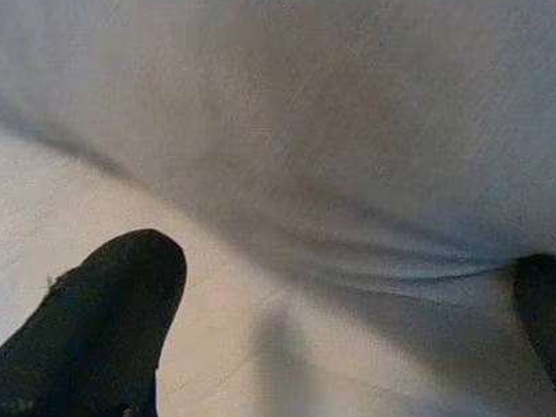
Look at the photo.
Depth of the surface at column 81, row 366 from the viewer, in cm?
6.6 cm
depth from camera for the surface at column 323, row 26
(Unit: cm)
7.3 cm
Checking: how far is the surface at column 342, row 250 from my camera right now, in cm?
11.1 cm
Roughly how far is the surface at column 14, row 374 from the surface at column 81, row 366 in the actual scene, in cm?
0.7 cm
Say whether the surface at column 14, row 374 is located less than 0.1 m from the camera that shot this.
yes
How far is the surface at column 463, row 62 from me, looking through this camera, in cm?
6.7 cm
